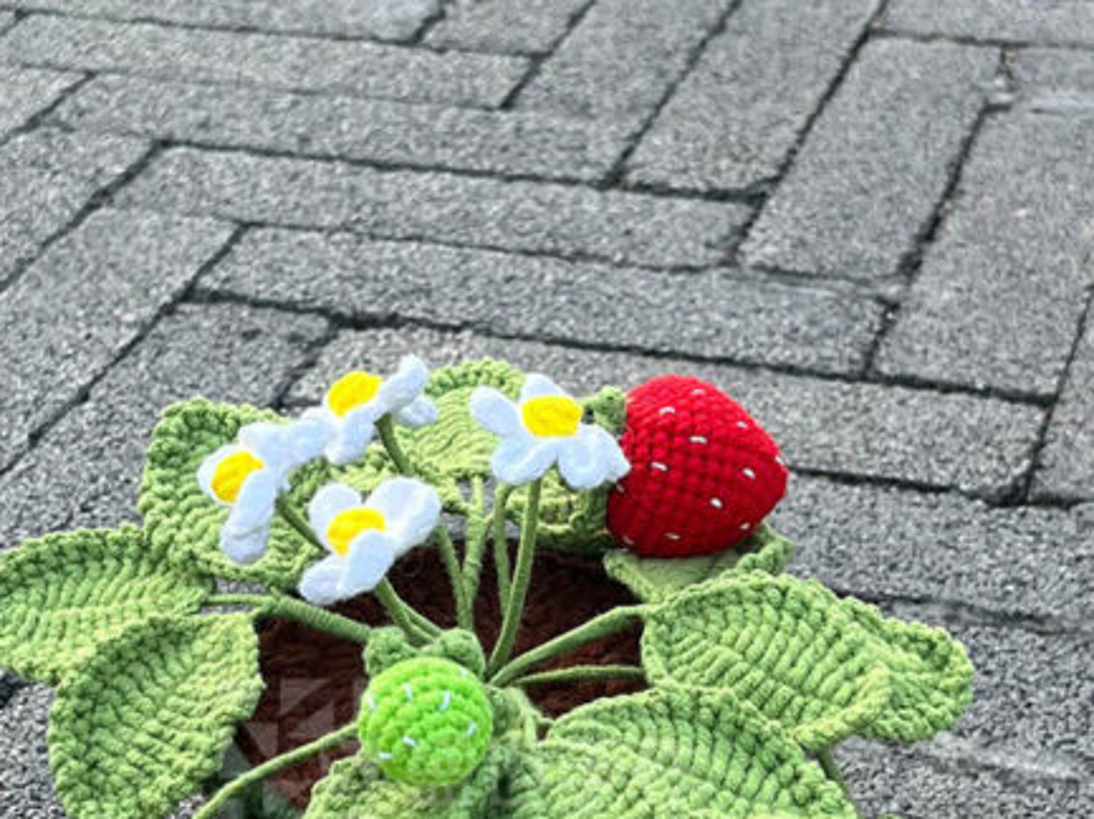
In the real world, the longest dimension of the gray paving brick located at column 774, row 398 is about 0.22 m.
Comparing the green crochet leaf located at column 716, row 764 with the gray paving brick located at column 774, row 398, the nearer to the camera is the green crochet leaf.
